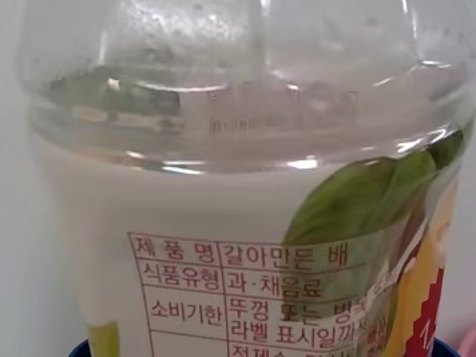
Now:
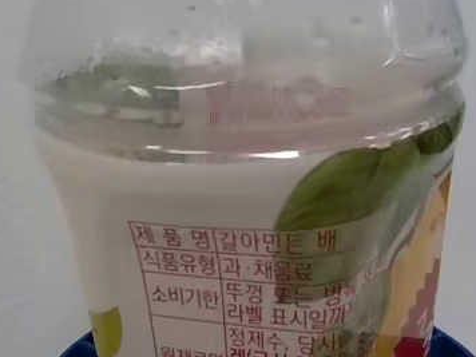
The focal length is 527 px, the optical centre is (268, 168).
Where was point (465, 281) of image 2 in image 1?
out of view
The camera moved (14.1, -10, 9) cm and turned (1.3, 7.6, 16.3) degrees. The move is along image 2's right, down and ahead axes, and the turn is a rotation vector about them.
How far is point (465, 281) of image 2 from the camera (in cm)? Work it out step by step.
In image 1: out of view, so can't triangulate
Depth by eye ~ 35.5 cm
